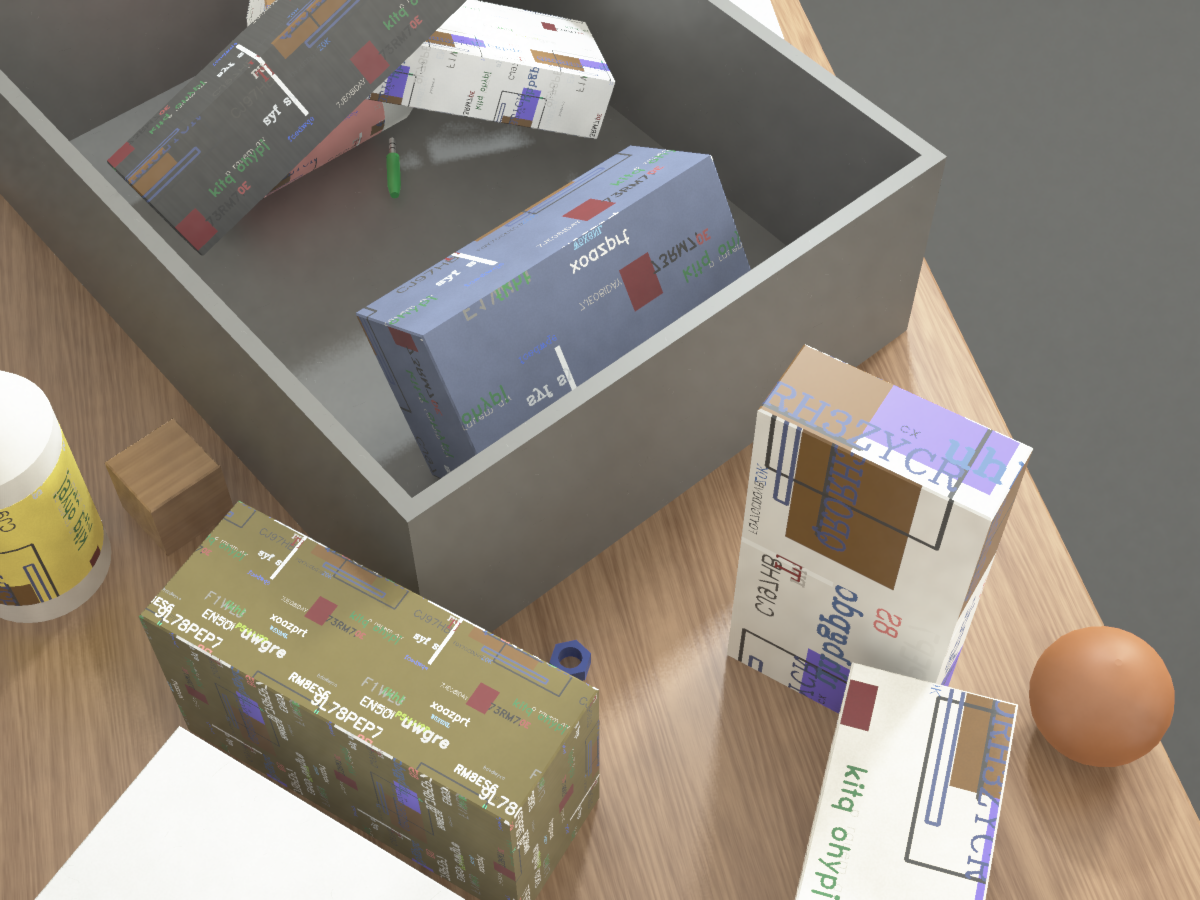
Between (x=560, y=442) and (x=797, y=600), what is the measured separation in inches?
4.49

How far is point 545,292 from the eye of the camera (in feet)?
2.369

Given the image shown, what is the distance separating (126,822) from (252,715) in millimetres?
72

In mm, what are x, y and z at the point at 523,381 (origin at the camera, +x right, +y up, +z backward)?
(-33, 30, -726)

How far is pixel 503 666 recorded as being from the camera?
24.40 inches

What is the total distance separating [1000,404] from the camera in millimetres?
1869

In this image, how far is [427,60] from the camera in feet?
2.626

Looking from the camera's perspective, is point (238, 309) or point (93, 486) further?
point (238, 309)

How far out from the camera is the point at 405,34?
2.517ft

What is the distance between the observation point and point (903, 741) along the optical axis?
2.056ft

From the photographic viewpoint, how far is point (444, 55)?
0.801 metres

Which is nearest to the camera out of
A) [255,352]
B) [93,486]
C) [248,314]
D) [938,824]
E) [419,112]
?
[938,824]

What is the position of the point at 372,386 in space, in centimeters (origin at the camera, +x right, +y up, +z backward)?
(-11.1, 3.1, -81.6)

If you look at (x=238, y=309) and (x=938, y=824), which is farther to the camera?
(x=238, y=309)

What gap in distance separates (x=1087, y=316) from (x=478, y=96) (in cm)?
129.1

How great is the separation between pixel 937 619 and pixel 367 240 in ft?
1.291

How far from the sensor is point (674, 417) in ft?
2.381
